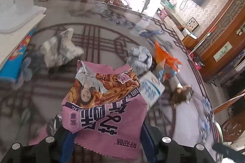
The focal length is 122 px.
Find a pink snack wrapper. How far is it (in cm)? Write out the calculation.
Pixel: (103, 105)
Edge pixels: (62, 100), (145, 116)
Size in pixels = √((145 - 62)² + (116 - 100)²) = 85 px
Actual size ≈ 7.3 cm
Distance = focal length × actual size / size in pixels = 122 × 7.3 / 85 = 10.5 cm
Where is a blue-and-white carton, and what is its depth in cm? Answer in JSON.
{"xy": [151, 89], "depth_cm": 22.6}
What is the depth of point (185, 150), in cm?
6.4
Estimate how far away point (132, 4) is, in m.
0.529
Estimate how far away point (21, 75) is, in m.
0.198
